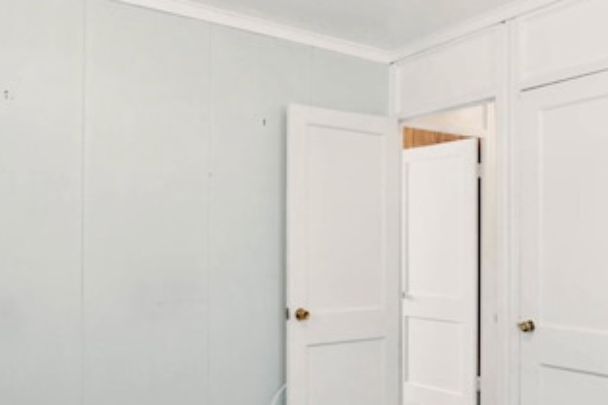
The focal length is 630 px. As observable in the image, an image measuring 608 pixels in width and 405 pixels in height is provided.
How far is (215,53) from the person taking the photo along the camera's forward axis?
3502 mm

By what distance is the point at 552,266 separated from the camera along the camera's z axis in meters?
2.98

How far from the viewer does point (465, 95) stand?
3560 millimetres

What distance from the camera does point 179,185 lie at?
332 centimetres

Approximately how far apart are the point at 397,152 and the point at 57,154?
2.00 meters

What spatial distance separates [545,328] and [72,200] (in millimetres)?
2340

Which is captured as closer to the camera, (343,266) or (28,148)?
(28,148)

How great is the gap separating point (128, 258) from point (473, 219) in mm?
2683

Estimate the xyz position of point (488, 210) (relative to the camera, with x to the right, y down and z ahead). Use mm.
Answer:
(1407, 69, 4777)

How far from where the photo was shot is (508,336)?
315cm

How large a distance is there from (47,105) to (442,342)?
3.32 m

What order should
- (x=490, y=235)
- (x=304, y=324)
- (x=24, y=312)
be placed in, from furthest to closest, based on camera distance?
(x=490, y=235), (x=304, y=324), (x=24, y=312)

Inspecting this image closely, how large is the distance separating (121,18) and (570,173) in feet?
7.49

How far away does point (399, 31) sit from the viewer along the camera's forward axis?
376 centimetres

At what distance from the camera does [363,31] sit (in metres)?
3.77

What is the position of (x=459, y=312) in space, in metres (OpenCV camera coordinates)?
(1.20, 0.85, 4.75)

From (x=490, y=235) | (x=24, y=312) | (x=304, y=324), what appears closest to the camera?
(x=24, y=312)

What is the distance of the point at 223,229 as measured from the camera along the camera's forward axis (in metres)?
3.44

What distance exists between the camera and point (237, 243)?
137 inches

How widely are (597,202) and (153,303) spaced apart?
2.17 m

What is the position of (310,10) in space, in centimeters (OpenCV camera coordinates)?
(4, -99, 347)

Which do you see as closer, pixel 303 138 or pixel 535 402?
pixel 535 402

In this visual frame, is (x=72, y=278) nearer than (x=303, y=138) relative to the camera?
Yes
